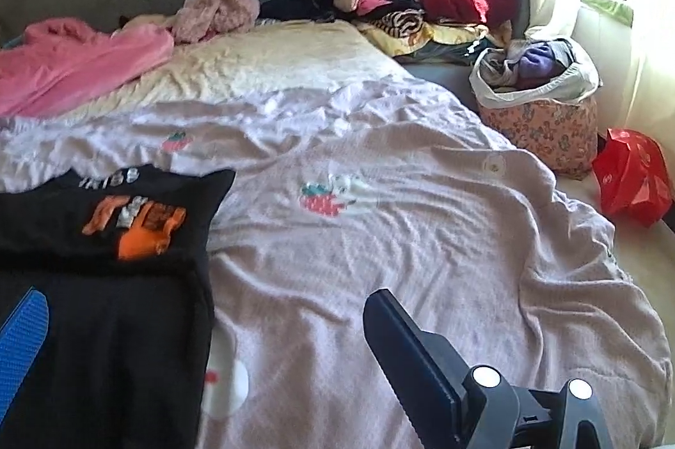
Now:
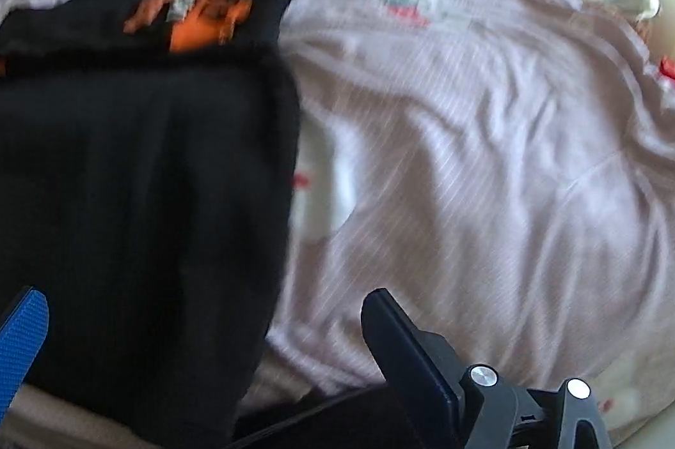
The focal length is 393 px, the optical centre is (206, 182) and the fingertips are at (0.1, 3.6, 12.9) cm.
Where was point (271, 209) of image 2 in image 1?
[186, 402]
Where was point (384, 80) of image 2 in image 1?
[284, 285]
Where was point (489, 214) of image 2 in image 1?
[356, 392]
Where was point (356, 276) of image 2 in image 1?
[249, 444]
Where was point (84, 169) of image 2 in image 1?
[53, 363]
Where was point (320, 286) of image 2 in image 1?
out of view
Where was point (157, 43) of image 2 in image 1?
[108, 250]
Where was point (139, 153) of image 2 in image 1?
[93, 354]
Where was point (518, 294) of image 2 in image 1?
[382, 445]
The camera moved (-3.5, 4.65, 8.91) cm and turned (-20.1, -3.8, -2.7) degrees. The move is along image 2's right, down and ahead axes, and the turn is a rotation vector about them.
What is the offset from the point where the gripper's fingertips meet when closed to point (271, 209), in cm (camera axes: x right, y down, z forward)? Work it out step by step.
Match in image 1: (186, 402)
Lens distortion: too large to triangulate
Depth by eye ≈ 20.0 cm
Right of the camera = (x − centre x) × depth ÷ focal length = (271 − 206) × 20.0 ÷ 393 = 3.3 cm
Down from the camera = (y − centre y) × depth ÷ focal length = (209 − 182) × 20.0 ÷ 393 = 1.4 cm
Offset = (right, down, depth) − fingertips = (3.3, 1.4, 20.0) − (0.1, 3.6, 12.9) = (3.2, -2.2, 7.1) cm
Between the fingers? no
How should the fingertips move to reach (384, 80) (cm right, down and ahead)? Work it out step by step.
Match in image 1: (284, 285)
Lens distortion: too large to triangulate
Depth by eye ≈ 24.7 cm
Right of the camera ≈ 12.4 cm
Down from the camera ≈ -7.2 cm
Offset = (right, down, depth) − fingertips = (12.4, -7.2, 24.7) − (0.1, 3.6, 12.9) = (12.3, -10.8, 11.8) cm
Between the fingers? no
